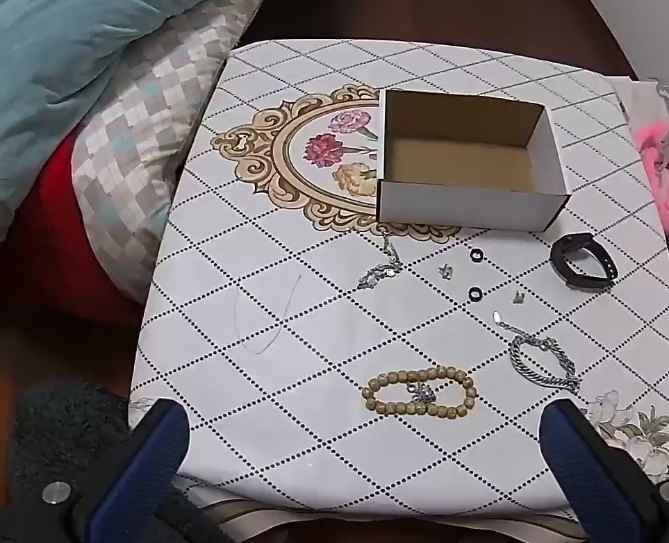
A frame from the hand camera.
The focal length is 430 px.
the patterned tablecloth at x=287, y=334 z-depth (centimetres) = 38.4
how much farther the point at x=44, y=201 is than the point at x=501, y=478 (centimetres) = 11.6
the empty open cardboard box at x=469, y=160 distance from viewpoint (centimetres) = 44.8
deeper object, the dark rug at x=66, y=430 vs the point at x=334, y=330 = point at x=334, y=330
